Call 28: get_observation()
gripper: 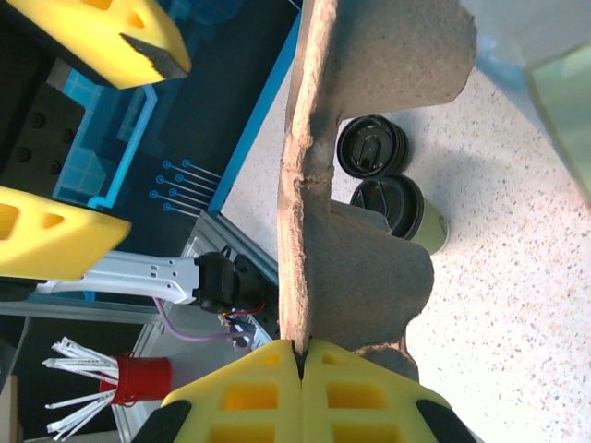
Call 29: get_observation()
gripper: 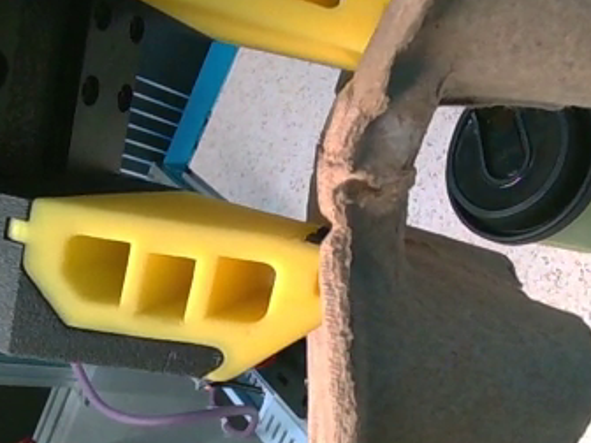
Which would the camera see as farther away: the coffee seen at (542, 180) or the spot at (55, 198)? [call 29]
The coffee seen at (542, 180) is further away.
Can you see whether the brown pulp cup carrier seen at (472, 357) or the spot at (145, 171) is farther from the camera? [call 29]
The spot at (145, 171) is farther.
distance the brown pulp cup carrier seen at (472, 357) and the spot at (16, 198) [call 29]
approx 73 mm
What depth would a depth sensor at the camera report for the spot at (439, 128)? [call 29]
Looks like 536 mm.
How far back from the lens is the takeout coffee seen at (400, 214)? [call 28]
Approximately 359 mm.
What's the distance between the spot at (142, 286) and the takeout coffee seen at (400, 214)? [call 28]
Estimated: 353 mm.
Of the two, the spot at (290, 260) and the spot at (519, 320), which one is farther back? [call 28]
My answer is the spot at (519, 320).
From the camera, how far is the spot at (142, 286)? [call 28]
About 490 mm from the camera.
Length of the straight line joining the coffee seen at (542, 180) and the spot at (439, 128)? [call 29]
Just about 218 mm.
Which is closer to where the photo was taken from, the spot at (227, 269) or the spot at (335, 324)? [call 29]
the spot at (335, 324)
